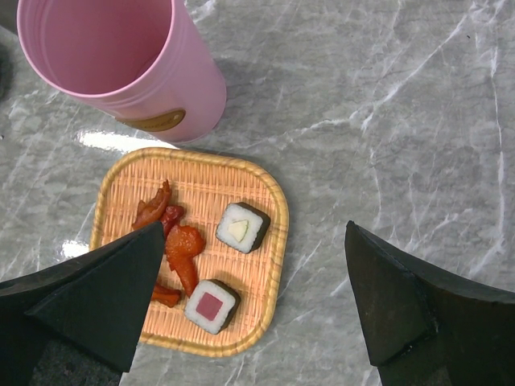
<question>tcp to the woven tray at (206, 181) along the approach axis, how far
(A) 13.6 cm
(B) 7.7 cm
(C) 4.4 cm
(D) 2.5 cm</question>
<answer>(A) 13.6 cm</answer>
<question>Distance from the jaw tips to the pink container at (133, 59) along the approach axis?
(A) 14.0 cm
(B) 22.4 cm
(C) 57.5 cm
(D) 35.9 cm</question>
<answer>(B) 22.4 cm</answer>
<question>left or right for the woven tray
(A) left
(B) right</question>
<answer>(A) left</answer>
